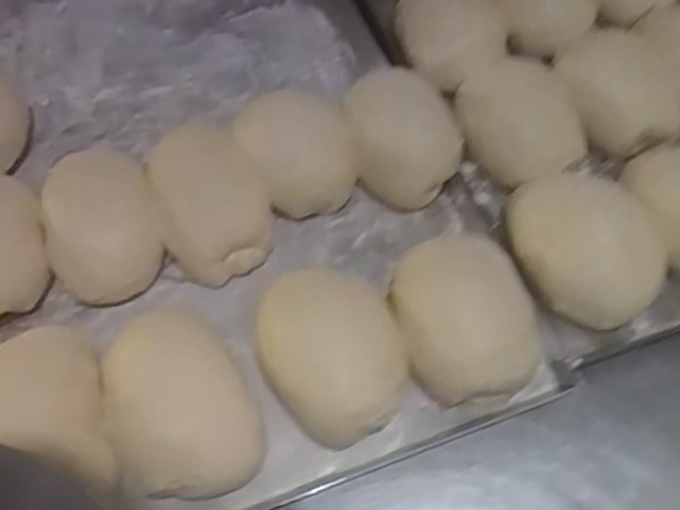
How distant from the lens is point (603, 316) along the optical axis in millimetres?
504

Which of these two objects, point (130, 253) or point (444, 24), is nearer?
point (130, 253)

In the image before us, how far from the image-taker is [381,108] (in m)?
0.589

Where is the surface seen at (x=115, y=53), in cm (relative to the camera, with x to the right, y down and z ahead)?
(-22.2, -19.9, 70.2)

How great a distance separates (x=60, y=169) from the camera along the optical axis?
22.54 inches

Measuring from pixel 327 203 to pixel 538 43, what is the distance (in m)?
0.242

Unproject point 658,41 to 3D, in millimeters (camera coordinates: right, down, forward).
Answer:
(290, -194, 649)

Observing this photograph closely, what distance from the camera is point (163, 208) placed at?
1.771 feet

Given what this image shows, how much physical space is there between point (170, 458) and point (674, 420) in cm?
32.6

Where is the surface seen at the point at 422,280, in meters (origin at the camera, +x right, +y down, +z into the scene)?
(0.055, 0.017, 0.481)

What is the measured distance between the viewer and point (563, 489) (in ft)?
1.474

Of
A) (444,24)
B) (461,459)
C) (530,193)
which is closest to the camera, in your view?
(461,459)

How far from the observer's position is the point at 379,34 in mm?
705

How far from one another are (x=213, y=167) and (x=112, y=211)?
0.084m

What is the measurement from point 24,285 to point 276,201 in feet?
0.649

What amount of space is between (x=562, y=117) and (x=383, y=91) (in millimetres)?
146

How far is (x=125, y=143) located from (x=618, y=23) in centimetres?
46.3

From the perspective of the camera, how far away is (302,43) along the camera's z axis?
709 mm

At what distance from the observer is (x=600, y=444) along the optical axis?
459 millimetres

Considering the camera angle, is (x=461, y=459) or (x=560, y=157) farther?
(x=560, y=157)

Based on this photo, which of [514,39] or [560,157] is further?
[514,39]

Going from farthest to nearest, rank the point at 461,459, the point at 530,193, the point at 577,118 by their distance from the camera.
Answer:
the point at 577,118 > the point at 530,193 > the point at 461,459

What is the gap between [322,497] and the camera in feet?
1.476
